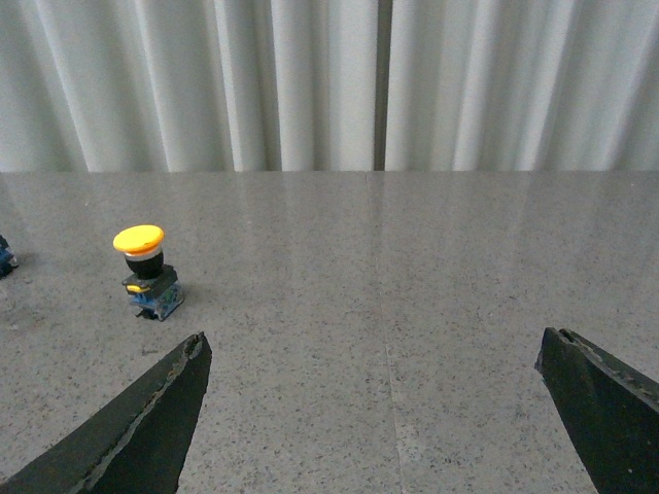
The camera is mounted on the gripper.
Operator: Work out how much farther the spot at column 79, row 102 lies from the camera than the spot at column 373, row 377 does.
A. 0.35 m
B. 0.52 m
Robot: A.
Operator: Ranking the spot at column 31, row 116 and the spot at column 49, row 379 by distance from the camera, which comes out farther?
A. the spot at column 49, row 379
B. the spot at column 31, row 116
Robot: B.
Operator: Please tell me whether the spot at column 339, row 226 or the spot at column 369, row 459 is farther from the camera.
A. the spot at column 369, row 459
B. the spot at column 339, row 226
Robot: B.
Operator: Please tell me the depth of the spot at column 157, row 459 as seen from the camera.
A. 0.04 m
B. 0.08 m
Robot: B.
